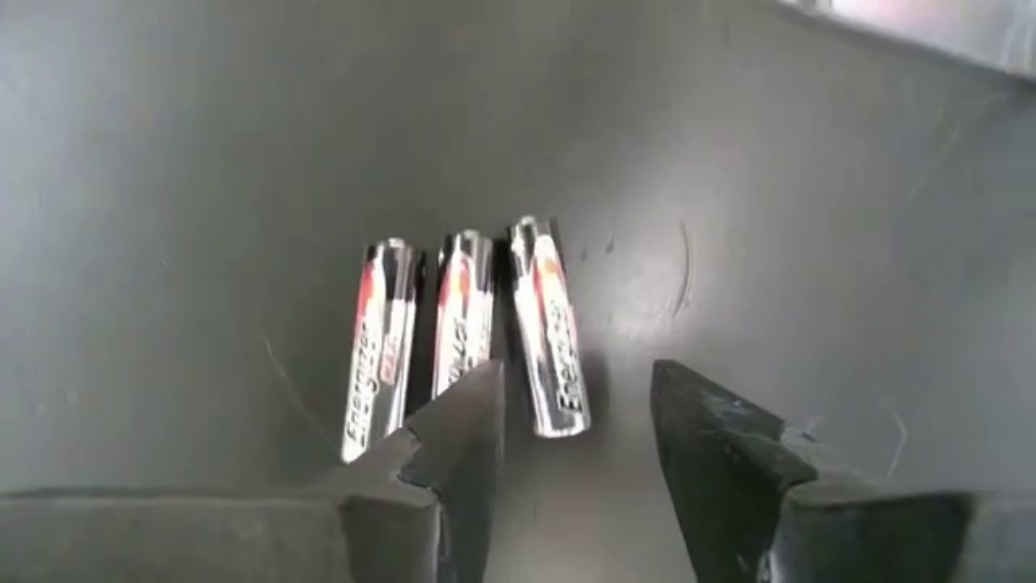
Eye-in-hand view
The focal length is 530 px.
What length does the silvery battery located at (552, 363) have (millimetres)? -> 53 millimetres.
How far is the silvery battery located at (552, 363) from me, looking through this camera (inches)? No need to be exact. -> 5 inches.
